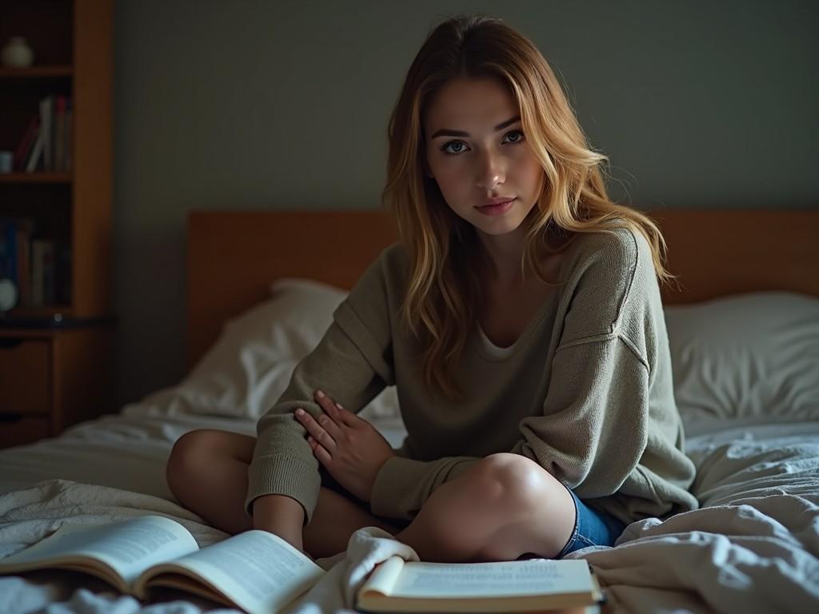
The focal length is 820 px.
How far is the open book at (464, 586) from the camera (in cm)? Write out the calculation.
Edges: (361, 586), (599, 586)
True size: about 21.2 cm
Apparent size = 599 - 361 = 238 px
Distance from the camera = focal length * true size / apparent size = 820 * 21.2 / 238 = 73.0 cm
